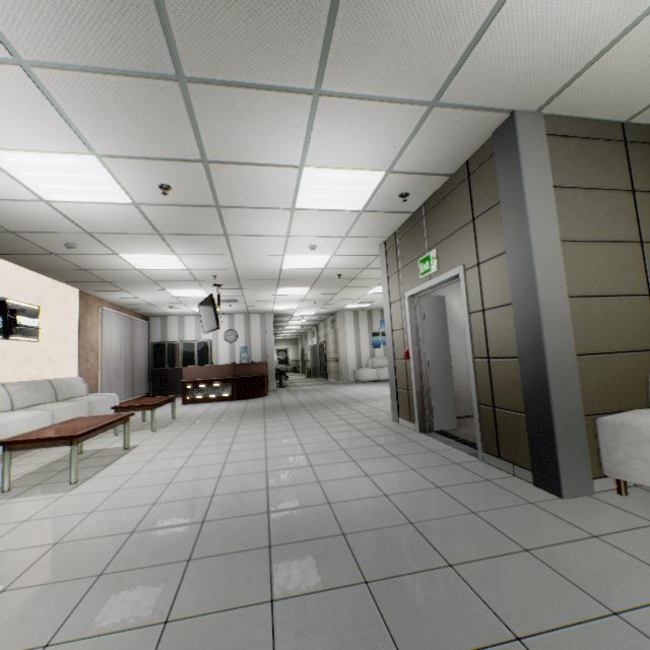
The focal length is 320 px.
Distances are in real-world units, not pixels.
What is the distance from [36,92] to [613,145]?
4944 mm

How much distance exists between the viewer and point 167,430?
6293 millimetres

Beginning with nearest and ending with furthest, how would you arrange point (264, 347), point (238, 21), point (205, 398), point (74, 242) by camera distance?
point (238, 21)
point (74, 242)
point (205, 398)
point (264, 347)

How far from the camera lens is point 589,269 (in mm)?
2879

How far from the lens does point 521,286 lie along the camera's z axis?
2.88 metres

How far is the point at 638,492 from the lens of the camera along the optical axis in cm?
260

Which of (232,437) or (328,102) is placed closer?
(328,102)

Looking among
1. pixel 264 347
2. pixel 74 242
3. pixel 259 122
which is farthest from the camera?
pixel 264 347

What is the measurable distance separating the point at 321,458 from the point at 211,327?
5369mm

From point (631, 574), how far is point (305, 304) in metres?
11.2

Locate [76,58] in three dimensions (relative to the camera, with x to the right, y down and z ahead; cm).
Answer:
(-165, -178, 217)

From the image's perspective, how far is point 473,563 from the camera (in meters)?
1.85

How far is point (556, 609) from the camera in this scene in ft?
4.90

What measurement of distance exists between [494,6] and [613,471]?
341 cm

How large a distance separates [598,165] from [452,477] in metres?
3.24

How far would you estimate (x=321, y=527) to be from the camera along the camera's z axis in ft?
7.67

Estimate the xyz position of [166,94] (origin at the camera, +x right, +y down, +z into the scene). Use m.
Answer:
(-1.22, -1.77, 2.50)

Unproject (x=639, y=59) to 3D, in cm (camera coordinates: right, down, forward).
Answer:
(235, -199, 243)

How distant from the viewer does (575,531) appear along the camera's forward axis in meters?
2.10

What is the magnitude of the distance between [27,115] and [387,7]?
2.85 m

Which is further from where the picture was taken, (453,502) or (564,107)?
(564,107)

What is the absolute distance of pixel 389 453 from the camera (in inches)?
157

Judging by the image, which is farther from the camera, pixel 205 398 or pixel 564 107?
pixel 205 398
